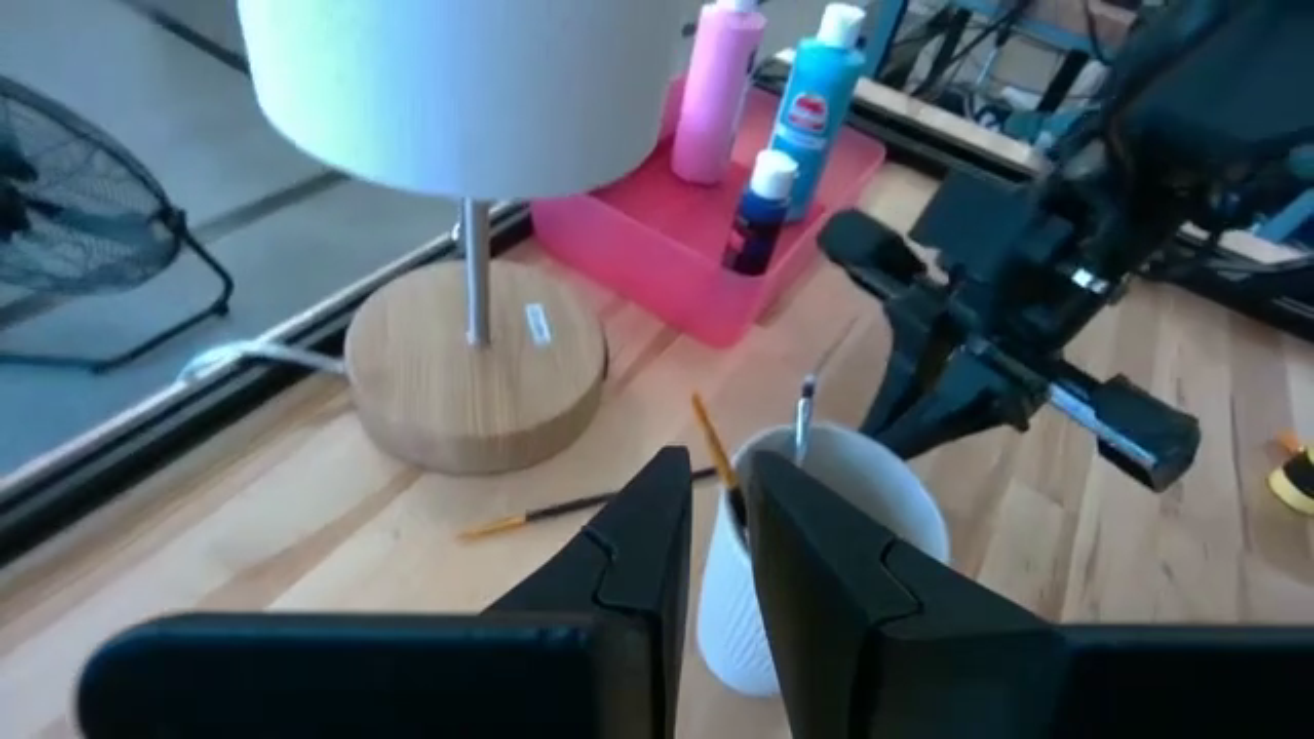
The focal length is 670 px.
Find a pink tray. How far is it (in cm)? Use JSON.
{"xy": [637, 232], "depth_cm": 42.0}
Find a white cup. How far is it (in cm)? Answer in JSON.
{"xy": [851, 462], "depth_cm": 26.6}
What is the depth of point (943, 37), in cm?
246.9
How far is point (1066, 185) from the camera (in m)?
0.268
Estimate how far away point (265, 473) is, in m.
0.327
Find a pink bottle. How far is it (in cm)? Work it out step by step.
Position in the image: (701, 132)
Edge pixels: (686, 81), (743, 96)
Span in pixels = √((743 − 686)² + (96 − 81)²) = 59 px
Physical span ≈ 4.9 cm
Distance from the camera = focal length × physical span / span in pixels = 670 × 4.9 / 59 = 55.6 cm
